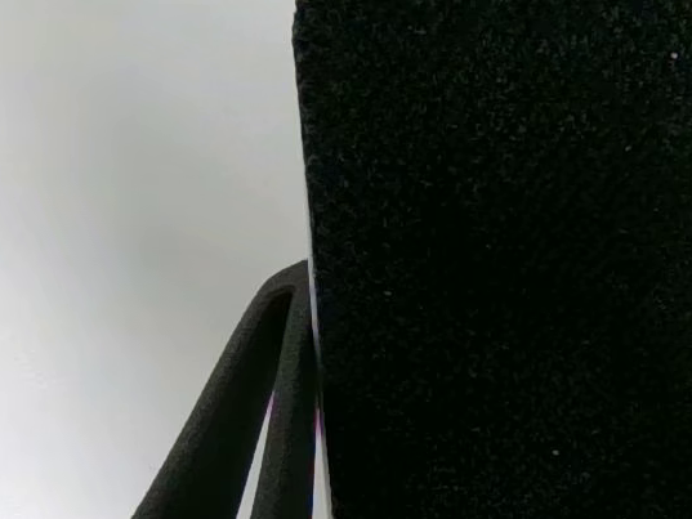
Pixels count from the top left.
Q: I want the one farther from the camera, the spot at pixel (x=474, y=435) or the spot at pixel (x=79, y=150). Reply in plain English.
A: Looks like the spot at pixel (x=79, y=150).
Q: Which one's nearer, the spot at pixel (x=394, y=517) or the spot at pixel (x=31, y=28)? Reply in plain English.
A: The spot at pixel (x=394, y=517), I think.
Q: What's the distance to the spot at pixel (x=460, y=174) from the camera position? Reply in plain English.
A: Approximately 3.5 inches.
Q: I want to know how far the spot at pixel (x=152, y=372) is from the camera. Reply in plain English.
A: 7.8 inches from the camera.
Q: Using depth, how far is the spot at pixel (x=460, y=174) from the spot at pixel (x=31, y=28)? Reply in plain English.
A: Looks like 5.6 inches.
